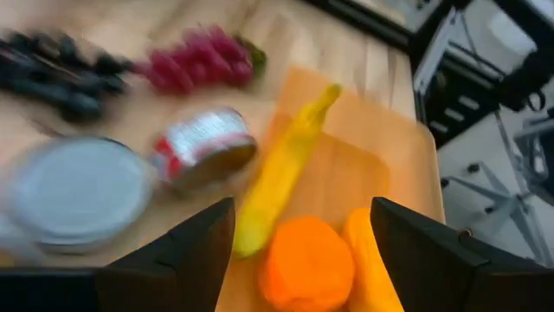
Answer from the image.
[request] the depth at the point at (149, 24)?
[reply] 35.7 cm
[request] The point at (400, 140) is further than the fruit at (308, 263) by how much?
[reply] 14.2 cm
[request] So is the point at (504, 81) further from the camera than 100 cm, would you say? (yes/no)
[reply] no
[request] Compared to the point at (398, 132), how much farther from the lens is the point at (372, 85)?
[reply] 12.5 cm
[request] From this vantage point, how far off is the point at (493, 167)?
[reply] 172.9 cm
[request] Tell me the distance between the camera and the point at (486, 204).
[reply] 167.2 cm
